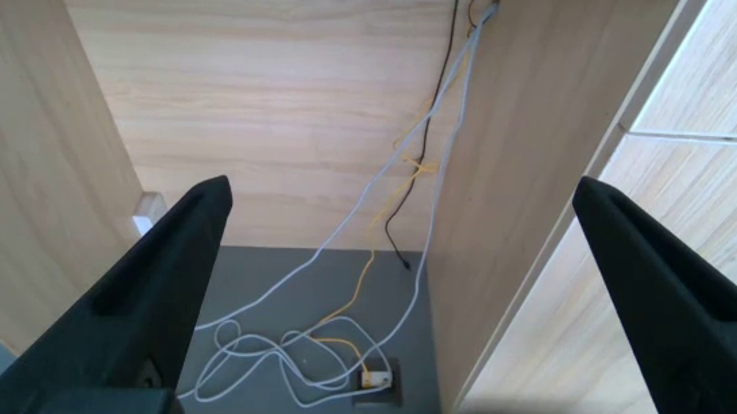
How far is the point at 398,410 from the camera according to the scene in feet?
3.22

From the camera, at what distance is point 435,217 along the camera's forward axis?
3.584 feet

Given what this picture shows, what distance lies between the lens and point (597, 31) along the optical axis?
0.43 metres

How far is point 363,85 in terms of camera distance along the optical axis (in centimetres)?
87.6

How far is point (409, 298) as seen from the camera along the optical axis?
3.735 ft

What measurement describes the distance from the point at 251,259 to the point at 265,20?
62.3 centimetres

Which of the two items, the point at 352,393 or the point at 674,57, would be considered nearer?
the point at 674,57

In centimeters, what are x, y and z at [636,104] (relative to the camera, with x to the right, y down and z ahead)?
(21.7, -8.3, 36.7)

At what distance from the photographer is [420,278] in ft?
3.85

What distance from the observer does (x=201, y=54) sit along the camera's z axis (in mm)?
838

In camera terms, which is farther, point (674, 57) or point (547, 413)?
point (547, 413)

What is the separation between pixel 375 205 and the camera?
3.630 feet

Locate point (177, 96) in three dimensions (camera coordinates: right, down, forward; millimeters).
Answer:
(-377, -217, 902)

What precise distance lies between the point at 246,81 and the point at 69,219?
1.309ft

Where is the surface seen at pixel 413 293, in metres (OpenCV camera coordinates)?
(0.114, 0.220, 1.147)

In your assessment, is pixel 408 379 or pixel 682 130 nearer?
pixel 682 130

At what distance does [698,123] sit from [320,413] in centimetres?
87.6

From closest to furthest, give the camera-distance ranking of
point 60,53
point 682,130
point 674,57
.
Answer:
point 674,57
point 682,130
point 60,53

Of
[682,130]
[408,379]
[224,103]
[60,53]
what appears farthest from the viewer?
[408,379]

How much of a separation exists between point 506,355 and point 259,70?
0.66 meters

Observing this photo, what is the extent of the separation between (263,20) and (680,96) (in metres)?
0.66

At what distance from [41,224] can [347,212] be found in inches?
24.14

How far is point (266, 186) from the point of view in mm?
1070
